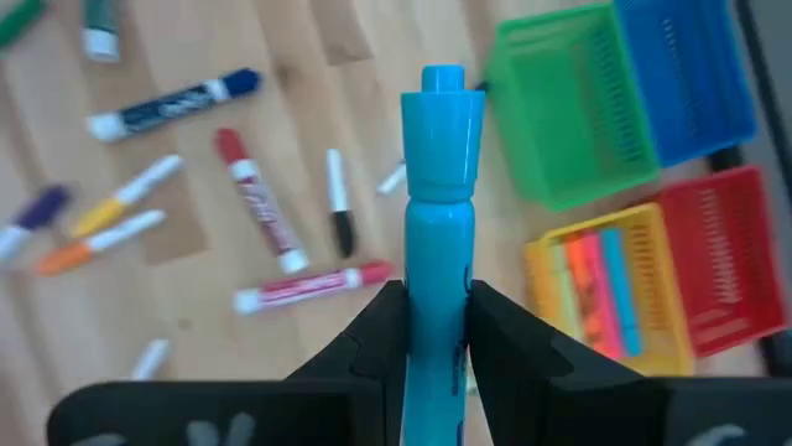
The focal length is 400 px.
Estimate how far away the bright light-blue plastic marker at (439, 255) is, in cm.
9.4
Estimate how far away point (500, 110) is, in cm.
34.5
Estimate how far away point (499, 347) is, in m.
0.08
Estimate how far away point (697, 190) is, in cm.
40.5
